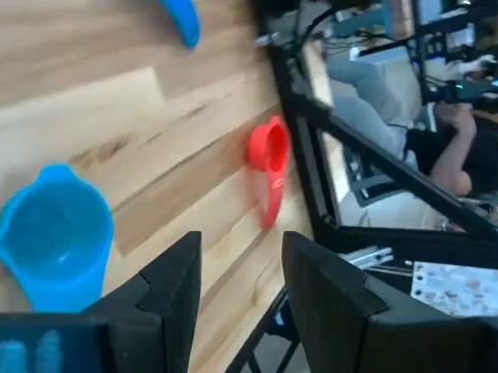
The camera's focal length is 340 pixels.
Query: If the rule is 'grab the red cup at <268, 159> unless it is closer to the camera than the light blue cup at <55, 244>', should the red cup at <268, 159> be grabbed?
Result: yes
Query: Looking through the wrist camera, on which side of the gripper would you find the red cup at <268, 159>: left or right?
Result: right
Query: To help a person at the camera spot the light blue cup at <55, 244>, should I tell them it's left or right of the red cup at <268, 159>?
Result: left
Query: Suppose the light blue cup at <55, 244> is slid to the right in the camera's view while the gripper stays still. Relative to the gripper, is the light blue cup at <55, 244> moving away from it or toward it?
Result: toward it
